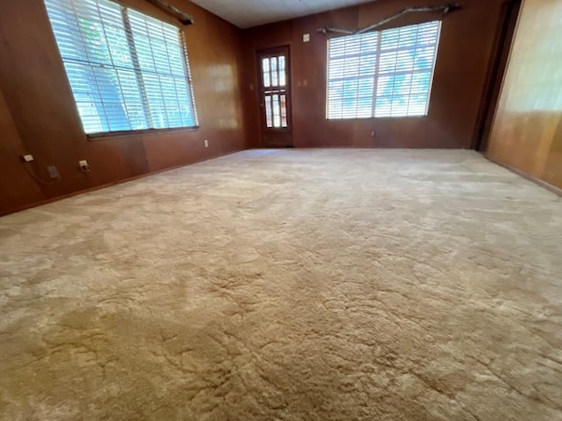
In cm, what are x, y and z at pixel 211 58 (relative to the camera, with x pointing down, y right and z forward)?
(-310, -141, 487)

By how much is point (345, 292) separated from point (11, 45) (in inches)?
147

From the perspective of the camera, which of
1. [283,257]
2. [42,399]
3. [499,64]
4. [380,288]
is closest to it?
[42,399]

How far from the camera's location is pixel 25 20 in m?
2.39

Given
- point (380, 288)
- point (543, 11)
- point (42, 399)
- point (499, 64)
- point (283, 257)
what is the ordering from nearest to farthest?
point (42, 399), point (380, 288), point (283, 257), point (543, 11), point (499, 64)

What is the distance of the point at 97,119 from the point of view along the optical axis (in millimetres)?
3079

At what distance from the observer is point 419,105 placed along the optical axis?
492cm

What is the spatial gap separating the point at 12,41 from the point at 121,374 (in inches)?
134

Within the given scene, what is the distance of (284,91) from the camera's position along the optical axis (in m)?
5.84

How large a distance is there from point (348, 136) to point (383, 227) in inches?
172

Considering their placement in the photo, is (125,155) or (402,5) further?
(402,5)

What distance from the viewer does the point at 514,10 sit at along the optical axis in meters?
3.90

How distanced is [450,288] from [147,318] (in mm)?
1342

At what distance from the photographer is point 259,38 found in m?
5.61

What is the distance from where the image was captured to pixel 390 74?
4901mm

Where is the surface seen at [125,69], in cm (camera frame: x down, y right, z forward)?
(-197, -217, 334)

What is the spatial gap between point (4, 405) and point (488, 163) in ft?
16.5

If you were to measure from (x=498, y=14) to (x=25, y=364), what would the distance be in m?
6.81

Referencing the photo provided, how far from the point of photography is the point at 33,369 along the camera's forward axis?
83 cm

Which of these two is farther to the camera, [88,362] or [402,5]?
[402,5]

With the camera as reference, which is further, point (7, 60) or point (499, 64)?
point (499, 64)

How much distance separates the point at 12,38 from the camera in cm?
232

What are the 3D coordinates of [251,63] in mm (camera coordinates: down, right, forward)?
(-3597, -711, 5833)
